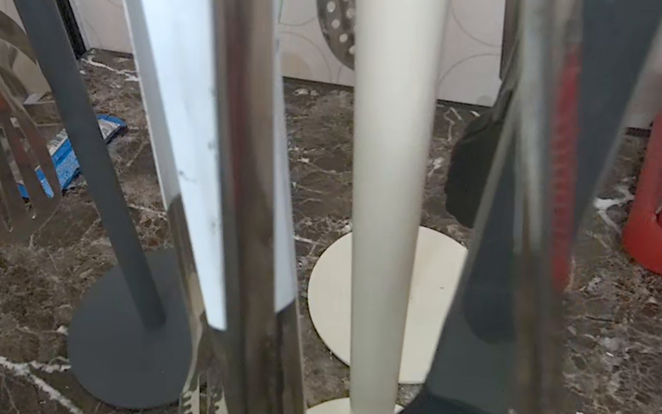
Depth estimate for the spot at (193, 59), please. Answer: 86 mm
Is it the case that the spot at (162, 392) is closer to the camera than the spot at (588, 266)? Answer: Yep
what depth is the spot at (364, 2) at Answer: 121 mm
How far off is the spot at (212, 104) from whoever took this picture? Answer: 90 mm
